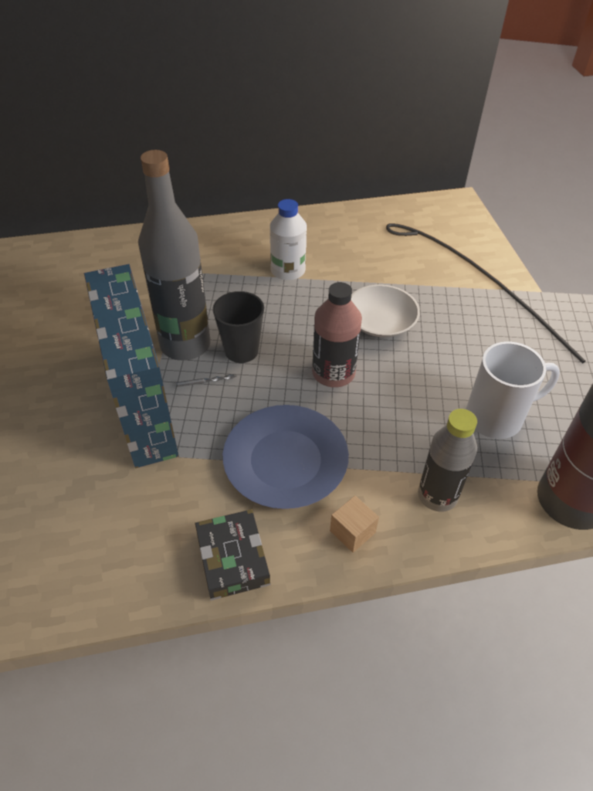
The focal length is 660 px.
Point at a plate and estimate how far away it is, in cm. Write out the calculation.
Pixel: (286, 456)
Opposite edges: (223, 456), (348, 456)
Span in pixels = 348 - 223 = 125 px
True span ≈ 15.9 cm
Distance = focal length * true span / span in pixels = 660 * 15.9 / 125 = 84.0 cm
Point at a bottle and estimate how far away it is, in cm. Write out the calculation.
Pixel: (448, 462)
Opposite edges: (428, 452), (470, 466)
Span in pixels = sqrt((470 - 428)^2 + (466 - 452)^2) = 44 px
True span ≈ 4.8 cm
Distance = focal length * true span / span in pixels = 660 * 4.8 / 44 = 72.0 cm
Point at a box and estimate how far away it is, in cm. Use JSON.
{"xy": [131, 365], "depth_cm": 71.8}
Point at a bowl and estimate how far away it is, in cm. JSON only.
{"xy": [385, 310], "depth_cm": 102.9}
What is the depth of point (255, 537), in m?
0.75
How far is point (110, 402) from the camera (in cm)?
90.9
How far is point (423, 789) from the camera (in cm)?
115.7
